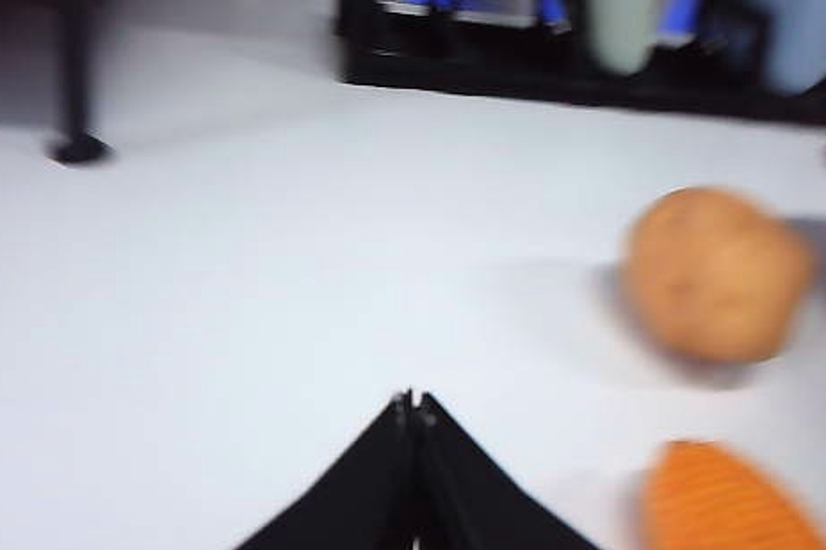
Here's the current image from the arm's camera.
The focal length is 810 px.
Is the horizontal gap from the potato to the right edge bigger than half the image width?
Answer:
no
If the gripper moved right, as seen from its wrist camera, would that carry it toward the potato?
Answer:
yes
